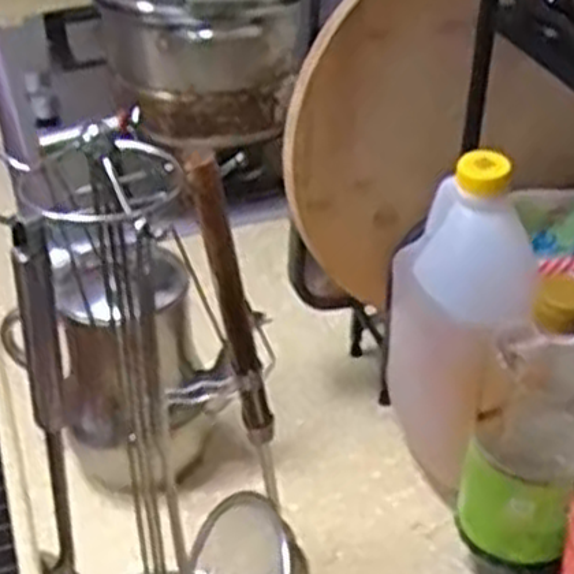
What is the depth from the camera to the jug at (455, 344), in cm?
73.5
